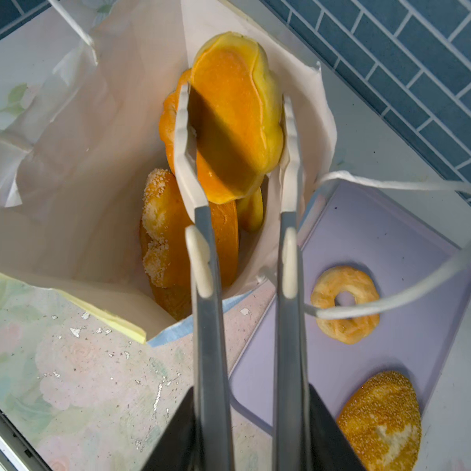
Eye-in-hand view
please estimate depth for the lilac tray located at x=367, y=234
Maybe 43.6 centimetres.
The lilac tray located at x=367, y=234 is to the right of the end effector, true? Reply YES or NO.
YES
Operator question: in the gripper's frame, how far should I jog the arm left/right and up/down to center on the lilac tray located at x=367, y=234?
Move the gripper 20.2 centimetres right and 9.2 centimetres down.
